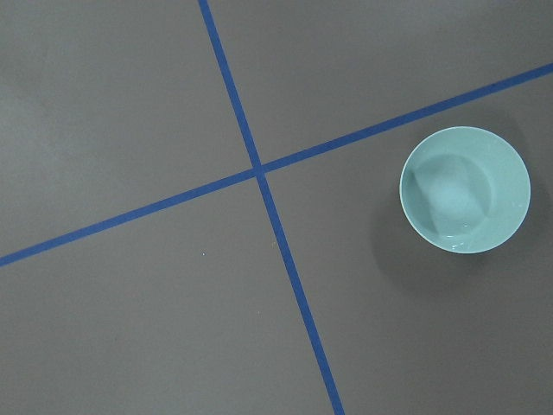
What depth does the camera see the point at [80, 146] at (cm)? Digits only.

47

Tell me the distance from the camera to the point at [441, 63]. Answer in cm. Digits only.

44

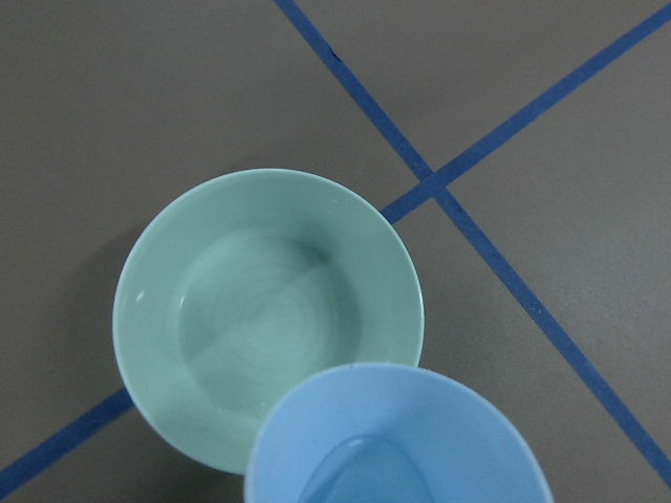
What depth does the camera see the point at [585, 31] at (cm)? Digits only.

31

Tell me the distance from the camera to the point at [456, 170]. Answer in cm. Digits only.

27

